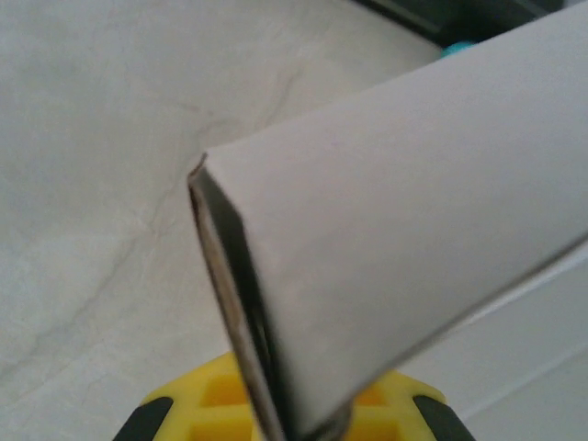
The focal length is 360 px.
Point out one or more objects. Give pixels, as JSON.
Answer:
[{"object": "paper box", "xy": [404, 211]}]

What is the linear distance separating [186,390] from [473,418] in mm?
241

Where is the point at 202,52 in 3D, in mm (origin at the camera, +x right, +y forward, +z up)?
(-47, 196, 92)

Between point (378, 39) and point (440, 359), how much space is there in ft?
0.686

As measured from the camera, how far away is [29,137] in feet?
0.556

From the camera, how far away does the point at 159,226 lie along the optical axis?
0.605ft

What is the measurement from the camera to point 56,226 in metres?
0.171

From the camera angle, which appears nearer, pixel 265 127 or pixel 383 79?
pixel 265 127

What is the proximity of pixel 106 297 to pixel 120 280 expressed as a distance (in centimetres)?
1.0

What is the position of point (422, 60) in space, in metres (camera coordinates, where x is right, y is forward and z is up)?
(0.089, 0.238, 0.107)

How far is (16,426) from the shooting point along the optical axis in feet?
0.530

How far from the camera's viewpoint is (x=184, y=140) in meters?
0.191

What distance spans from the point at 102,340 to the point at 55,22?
158 mm

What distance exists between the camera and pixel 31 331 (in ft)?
0.542

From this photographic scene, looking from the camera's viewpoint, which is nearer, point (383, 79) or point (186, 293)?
point (186, 293)

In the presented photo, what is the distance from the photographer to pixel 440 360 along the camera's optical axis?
22.9cm

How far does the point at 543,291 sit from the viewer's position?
25.8 cm
